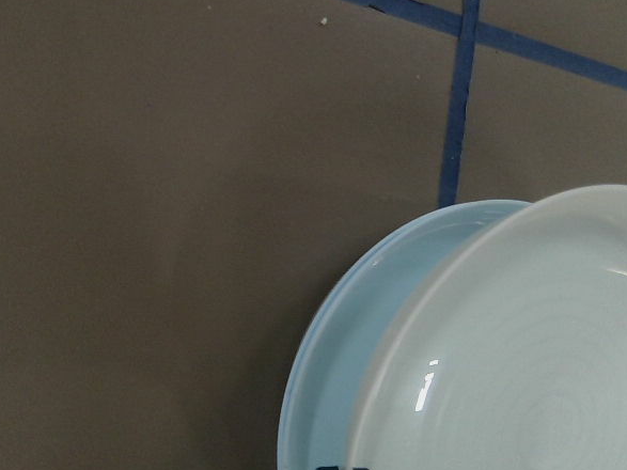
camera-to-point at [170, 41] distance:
0.19 m.
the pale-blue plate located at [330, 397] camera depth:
0.20 m.
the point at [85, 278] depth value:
0.18 m.
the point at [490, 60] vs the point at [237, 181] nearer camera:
The point at [237, 181].
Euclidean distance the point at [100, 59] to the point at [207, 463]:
0.16 m.
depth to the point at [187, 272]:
0.19 m.
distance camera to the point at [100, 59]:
0.18 m.
